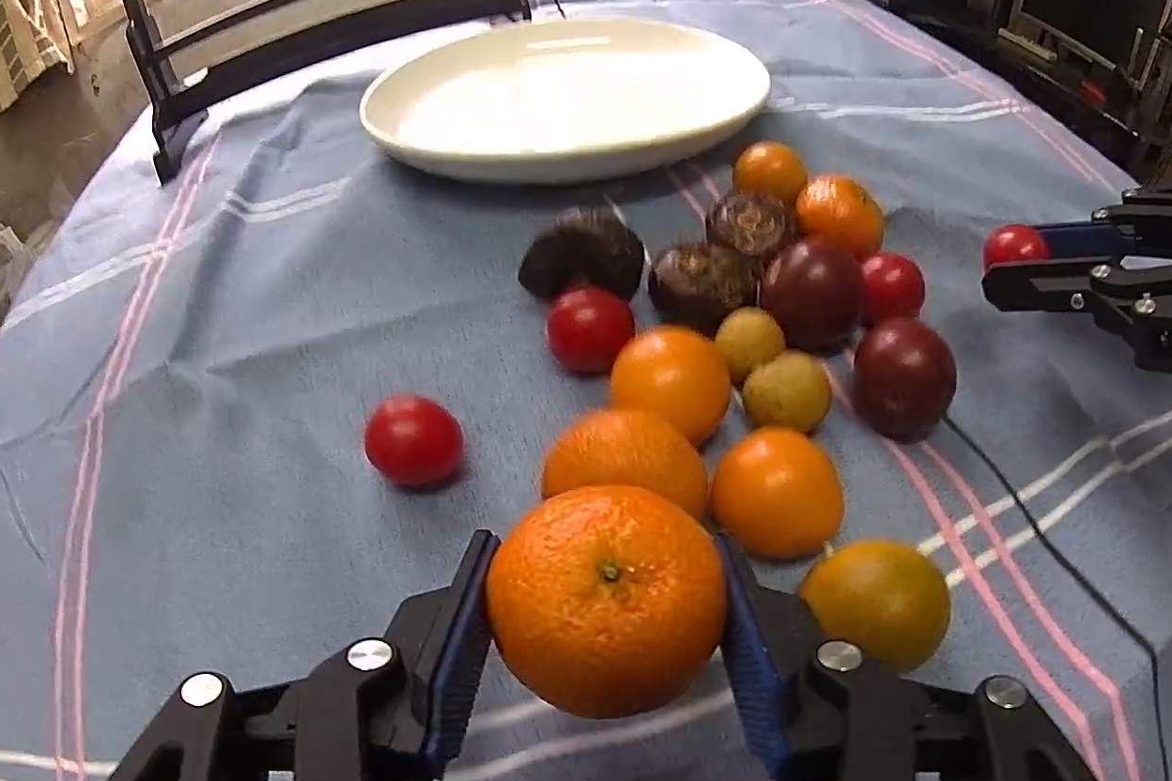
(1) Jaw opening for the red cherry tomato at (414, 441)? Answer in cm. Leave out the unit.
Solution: 3.1
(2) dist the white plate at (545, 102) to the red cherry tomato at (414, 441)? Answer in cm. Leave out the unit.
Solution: 27.3
